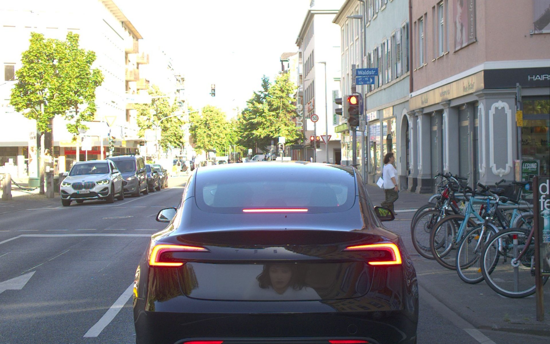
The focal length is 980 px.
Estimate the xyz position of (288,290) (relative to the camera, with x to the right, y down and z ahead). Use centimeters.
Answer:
(9, 71, 573)

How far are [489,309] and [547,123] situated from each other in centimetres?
2375

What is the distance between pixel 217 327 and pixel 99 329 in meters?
3.14

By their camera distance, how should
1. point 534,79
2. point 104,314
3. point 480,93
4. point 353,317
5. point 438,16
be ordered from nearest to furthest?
point 353,317
point 104,314
point 534,79
point 480,93
point 438,16

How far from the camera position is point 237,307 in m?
5.65

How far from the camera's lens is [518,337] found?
8.26 m

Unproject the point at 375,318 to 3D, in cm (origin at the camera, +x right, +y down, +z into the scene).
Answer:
(59, 85, 562)

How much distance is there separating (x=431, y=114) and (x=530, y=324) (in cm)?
2904

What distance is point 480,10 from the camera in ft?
94.4

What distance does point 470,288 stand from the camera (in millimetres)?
10945

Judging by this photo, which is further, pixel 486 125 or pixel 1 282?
pixel 486 125

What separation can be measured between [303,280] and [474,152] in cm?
2733

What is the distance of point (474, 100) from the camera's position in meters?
30.0

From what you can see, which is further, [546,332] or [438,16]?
[438,16]

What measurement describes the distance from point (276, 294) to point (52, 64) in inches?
1551

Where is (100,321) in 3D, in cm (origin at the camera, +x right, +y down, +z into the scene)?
(-160, 141, 910)

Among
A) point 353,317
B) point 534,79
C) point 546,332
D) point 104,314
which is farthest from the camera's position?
point 534,79

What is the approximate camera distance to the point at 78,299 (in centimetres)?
1033

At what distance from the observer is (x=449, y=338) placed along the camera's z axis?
8.13 metres

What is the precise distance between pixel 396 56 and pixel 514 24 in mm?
19248

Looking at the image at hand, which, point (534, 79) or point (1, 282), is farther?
point (534, 79)

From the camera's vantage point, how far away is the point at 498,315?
9.26 meters

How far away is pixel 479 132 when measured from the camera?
30087 millimetres
